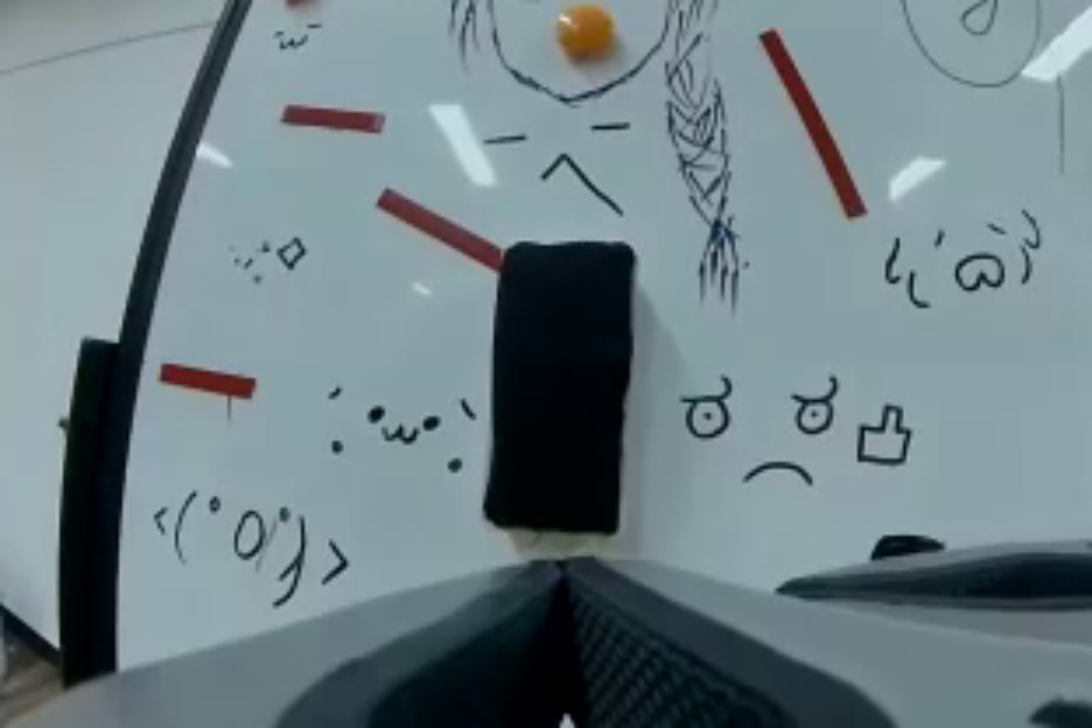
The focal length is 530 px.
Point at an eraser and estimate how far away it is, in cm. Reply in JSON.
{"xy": [565, 390], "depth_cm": 19.5}
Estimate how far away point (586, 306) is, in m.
0.201
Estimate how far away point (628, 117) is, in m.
0.242
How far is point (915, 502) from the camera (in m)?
0.195
